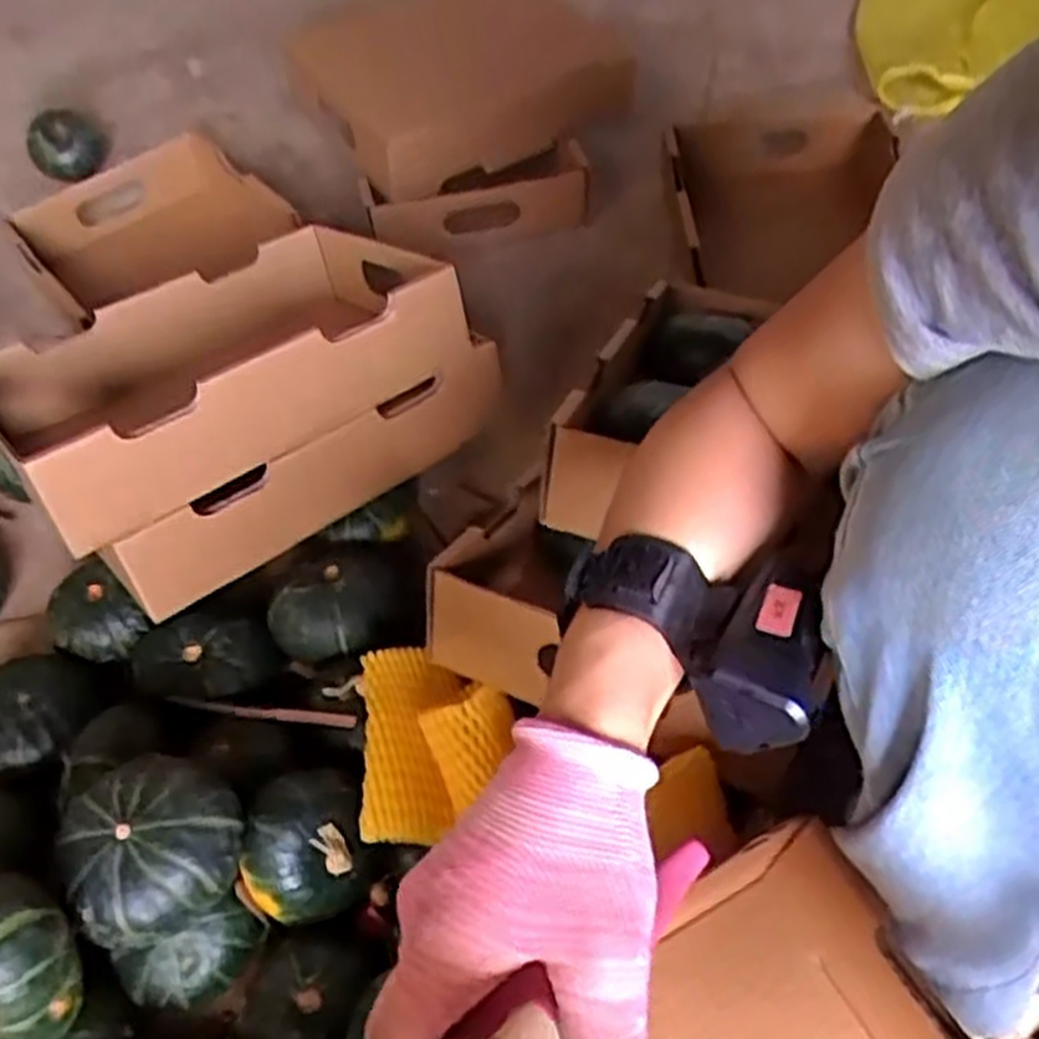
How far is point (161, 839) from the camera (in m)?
0.50
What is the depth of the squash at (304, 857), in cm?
56.4
